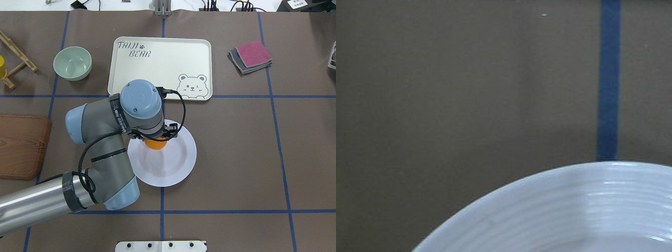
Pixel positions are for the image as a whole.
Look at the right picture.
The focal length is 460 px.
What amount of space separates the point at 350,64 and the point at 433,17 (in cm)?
4.5

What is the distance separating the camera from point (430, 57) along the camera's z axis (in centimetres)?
22.0

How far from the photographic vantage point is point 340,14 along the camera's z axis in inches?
8.66

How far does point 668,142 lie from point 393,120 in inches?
5.20

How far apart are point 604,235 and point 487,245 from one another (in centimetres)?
5.2

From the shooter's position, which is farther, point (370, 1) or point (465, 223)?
point (370, 1)

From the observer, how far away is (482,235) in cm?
18.8

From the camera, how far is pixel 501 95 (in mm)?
220

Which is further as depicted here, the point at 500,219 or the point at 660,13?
the point at 660,13

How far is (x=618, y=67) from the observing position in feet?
0.73

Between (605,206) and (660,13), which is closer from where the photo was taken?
(605,206)

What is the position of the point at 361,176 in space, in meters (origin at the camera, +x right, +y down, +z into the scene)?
(-0.067, 0.024, 0.215)

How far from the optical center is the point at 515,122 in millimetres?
219

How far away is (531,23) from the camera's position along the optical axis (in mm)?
222

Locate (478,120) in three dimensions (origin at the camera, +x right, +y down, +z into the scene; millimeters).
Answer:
(-12, -3, 219)

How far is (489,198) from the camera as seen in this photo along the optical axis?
187mm

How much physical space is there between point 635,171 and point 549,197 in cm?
3.7

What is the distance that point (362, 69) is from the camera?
219mm

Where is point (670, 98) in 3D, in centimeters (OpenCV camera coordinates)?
(8.1, -1.3, 22.2)

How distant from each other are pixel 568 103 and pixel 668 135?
0.05 meters

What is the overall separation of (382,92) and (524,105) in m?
0.07
